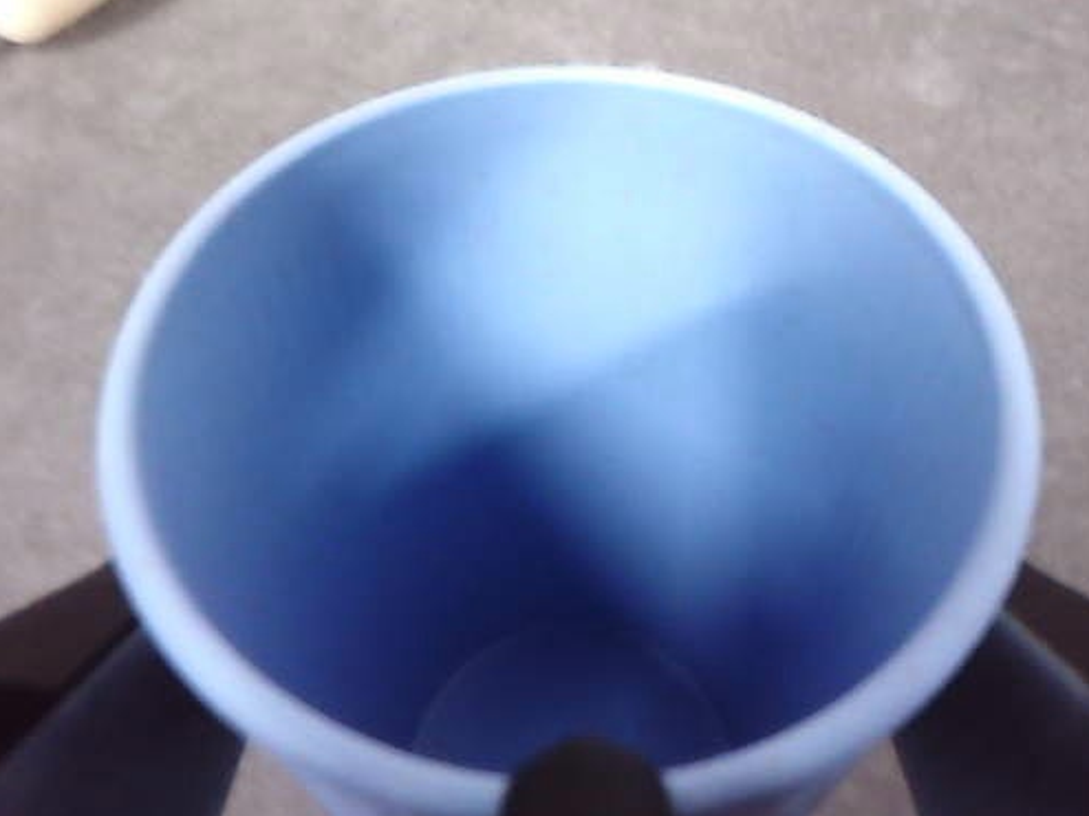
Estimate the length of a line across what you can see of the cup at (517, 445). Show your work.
Physical size ~ 7.1 cm
Edge pixels: (97, 452), (1038, 438)
Size in pixels = sqrt((1038 - 97)**2 + (452 - 438)**2) = 941 px
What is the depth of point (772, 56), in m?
0.266
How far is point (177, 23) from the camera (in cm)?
27.5
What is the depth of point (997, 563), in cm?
6.9
